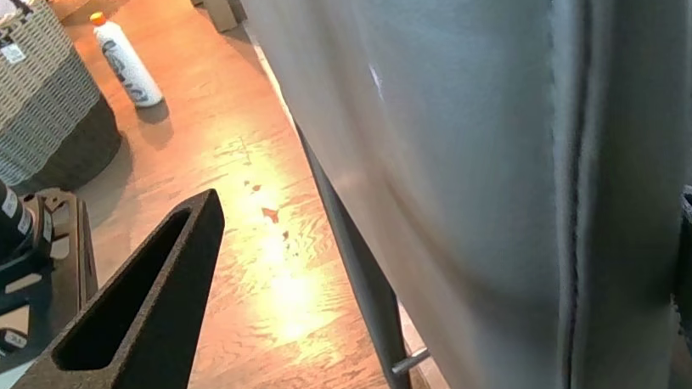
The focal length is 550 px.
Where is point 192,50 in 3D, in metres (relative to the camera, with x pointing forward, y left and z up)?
(1.805, 0.485, 0.453)

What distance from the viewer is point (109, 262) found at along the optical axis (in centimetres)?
118.1

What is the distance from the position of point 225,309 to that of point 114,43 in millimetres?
843

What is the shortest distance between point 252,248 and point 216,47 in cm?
91.4

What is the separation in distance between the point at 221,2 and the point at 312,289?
1158 mm

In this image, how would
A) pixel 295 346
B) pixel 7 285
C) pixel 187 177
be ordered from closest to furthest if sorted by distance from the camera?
pixel 7 285, pixel 295 346, pixel 187 177

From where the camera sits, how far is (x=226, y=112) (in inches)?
58.10

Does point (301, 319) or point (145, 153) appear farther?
point (145, 153)

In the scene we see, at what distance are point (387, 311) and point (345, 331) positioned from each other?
0.294 meters

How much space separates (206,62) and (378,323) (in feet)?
4.294

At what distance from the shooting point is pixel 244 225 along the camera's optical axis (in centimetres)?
113.6

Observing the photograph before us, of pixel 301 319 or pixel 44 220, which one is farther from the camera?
pixel 301 319

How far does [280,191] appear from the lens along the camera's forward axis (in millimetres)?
1183

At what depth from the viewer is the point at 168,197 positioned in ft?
4.197

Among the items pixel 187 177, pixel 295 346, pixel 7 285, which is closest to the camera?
pixel 7 285

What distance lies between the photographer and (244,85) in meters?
1.556

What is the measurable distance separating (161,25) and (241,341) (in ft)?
4.798

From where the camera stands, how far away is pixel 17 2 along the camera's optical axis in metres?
1.218

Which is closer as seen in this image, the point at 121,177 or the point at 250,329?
the point at 250,329

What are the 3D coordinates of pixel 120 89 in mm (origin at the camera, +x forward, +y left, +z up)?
(1723, 677, 313)

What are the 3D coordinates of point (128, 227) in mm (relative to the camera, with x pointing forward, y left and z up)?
(1235, 473, -74)

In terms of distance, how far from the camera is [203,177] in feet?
4.261

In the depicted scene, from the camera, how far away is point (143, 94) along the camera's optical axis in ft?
5.098
